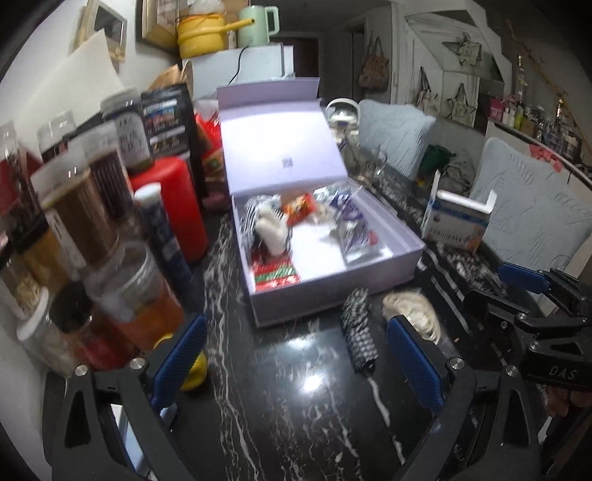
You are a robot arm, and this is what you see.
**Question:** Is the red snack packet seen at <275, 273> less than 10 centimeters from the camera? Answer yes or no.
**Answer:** no

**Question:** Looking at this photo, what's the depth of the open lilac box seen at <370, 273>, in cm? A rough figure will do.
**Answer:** 25 centimeters

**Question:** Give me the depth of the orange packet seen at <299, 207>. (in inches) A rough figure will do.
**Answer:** 15 inches

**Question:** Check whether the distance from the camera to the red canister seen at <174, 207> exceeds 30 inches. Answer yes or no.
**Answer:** no

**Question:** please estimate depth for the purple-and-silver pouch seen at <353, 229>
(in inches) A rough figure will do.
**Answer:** 12 inches

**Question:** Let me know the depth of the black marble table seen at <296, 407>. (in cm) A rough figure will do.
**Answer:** 18 centimeters

